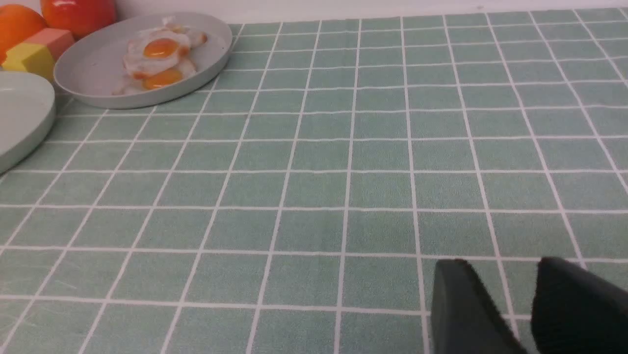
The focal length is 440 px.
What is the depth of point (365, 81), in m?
0.44
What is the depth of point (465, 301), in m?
0.09
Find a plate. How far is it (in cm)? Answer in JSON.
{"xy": [88, 68], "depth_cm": 49.1}
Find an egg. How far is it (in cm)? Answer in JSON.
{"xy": [158, 49], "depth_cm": 47.9}
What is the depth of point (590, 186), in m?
0.31
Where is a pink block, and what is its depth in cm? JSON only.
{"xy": [55, 38], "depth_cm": 48.8}
